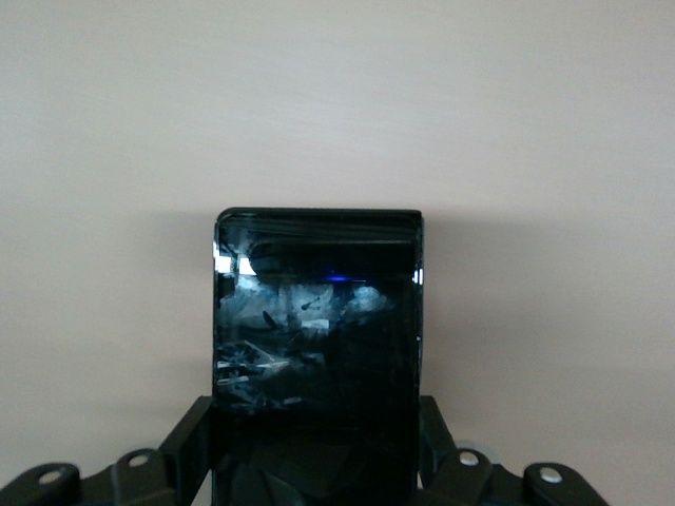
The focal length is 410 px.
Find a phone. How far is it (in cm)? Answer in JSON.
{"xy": [317, 287], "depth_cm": 13.1}
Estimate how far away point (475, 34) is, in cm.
17.3
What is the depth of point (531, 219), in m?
0.188
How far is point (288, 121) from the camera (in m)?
0.183
